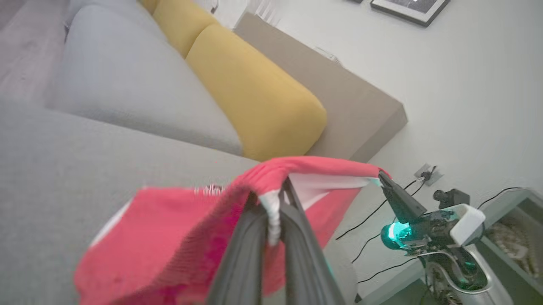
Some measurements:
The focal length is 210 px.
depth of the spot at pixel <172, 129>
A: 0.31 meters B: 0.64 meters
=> B
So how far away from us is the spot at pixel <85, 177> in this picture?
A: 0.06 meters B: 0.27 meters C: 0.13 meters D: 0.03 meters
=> B
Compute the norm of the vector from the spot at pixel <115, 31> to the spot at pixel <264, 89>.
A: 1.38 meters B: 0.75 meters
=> B
